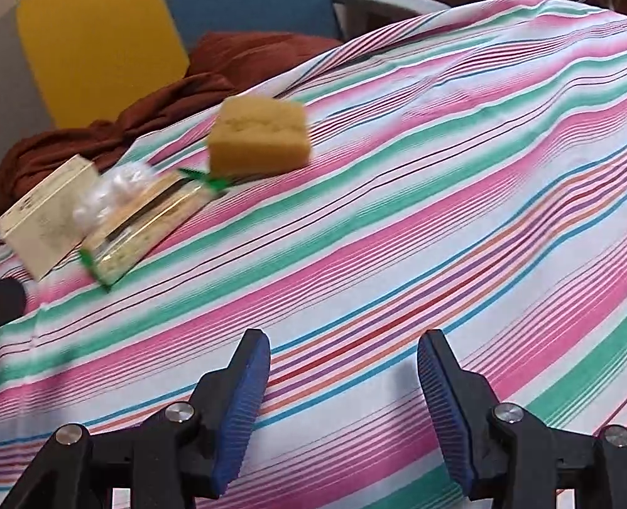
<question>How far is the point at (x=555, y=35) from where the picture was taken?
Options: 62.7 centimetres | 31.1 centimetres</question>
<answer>31.1 centimetres</answer>
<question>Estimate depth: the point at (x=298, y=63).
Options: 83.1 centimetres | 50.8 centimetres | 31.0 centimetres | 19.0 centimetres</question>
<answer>50.8 centimetres</answer>
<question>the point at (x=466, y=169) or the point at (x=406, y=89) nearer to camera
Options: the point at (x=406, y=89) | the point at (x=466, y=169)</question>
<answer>the point at (x=466, y=169)</answer>
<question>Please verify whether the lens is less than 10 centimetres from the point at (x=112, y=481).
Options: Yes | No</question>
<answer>Yes</answer>
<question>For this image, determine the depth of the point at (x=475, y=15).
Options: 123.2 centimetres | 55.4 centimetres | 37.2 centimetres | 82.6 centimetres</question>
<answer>37.2 centimetres</answer>
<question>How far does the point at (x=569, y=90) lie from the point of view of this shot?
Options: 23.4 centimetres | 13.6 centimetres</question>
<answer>23.4 centimetres</answer>
